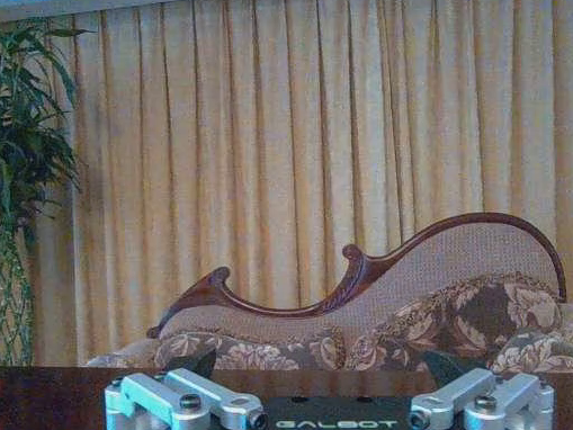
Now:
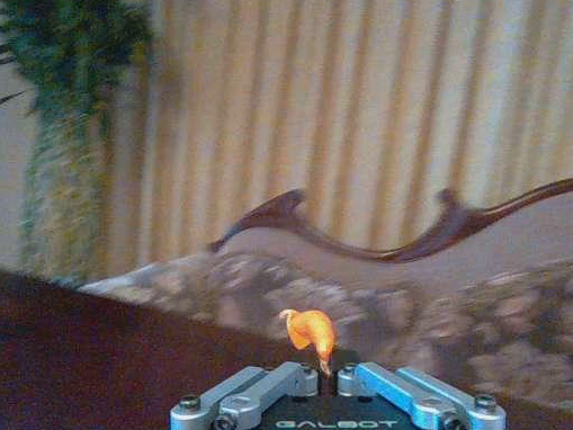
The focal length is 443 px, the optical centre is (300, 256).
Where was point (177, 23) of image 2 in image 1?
[90, 137]
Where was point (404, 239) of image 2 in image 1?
[323, 293]
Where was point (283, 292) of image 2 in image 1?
[224, 359]
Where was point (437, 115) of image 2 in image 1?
[332, 185]
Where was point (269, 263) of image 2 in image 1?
[207, 336]
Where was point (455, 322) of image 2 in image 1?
[376, 353]
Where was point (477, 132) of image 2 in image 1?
[367, 194]
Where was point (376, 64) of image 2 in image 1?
[273, 151]
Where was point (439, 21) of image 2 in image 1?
[318, 112]
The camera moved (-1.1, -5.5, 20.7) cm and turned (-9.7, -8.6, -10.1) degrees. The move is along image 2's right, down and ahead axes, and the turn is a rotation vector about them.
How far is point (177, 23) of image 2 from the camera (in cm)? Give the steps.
In image 1: (90, 137)
Lens distortion: small
Without the rotation = (90, 137) rotated by (9.7, 8.6, 10.1) degrees = (186, 31)
Parallax in x = 186 - 177 = 9 px, too small to triangulate
Depth by eye ~ 231.8 cm
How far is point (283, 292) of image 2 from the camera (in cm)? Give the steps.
In image 1: (224, 359)
Lens distortion: small
Without the rotation = (224, 359) rotated by (9.7, 8.6, 10.1) degrees = (282, 273)
Parallax in y = 273 - 292 = -19 px
Pixels from centre = 273 - 256 = 17 px
Depth = (focal length * move down - pixels from centre * move ahead) / parallax = (443 * (-5.5) - 17 * 20.7) / (-19) = (-2436.5 - 351.9) / (-19) = -2788.4 / (-19) = 146.8 cm
